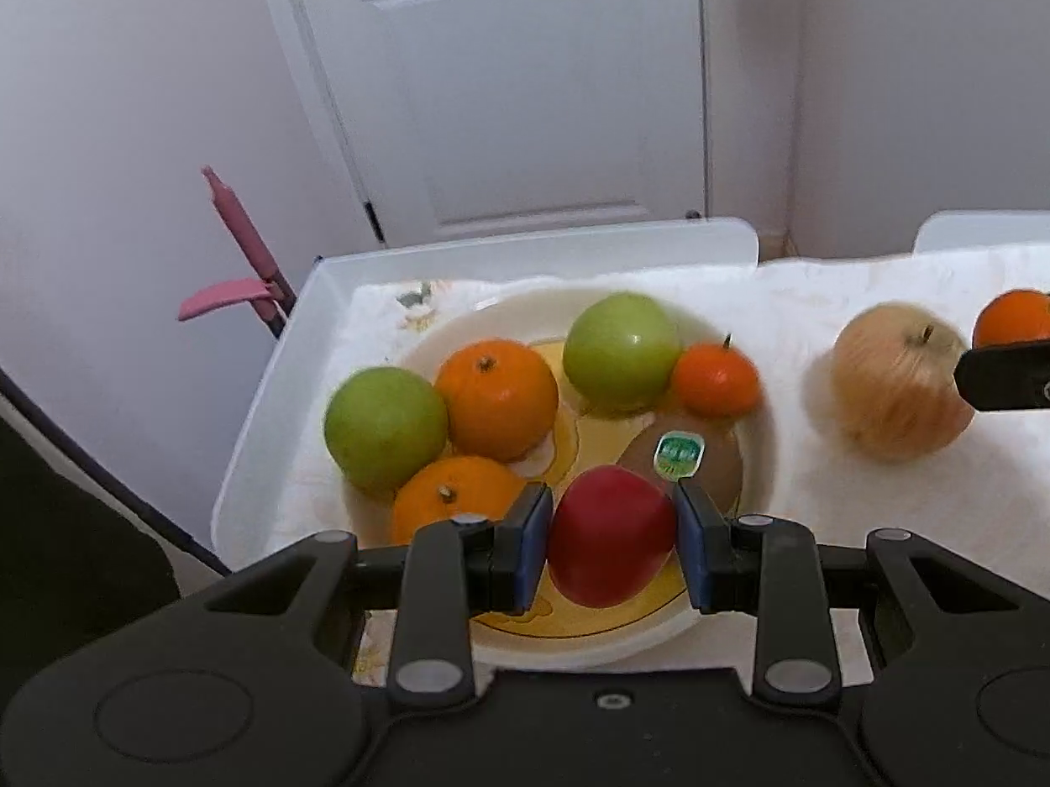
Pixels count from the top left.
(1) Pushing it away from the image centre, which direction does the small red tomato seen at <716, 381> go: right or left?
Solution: right
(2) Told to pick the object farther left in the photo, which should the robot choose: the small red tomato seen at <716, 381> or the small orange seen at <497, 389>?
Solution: the small orange
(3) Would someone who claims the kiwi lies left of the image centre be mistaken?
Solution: yes
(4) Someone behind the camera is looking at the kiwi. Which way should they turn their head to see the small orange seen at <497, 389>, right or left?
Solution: left
